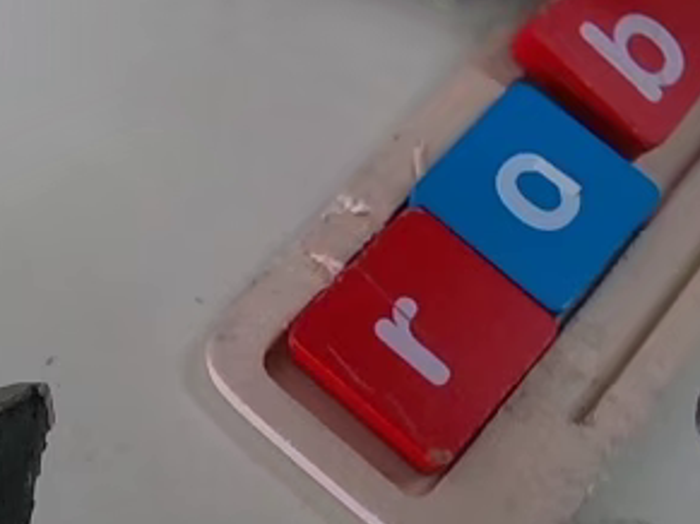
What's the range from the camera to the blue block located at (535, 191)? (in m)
The camera is separated from the blue block located at (535, 191) by 0.154 m.
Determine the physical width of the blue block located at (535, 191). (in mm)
The breadth of the blue block located at (535, 191) is about 31 mm.
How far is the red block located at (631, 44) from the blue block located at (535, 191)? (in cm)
The estimated distance from the blue block located at (535, 191) to the red block located at (631, 44) is 3.5 cm.
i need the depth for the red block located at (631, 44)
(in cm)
The distance from the camera to the red block located at (631, 44) is 16.3 cm.
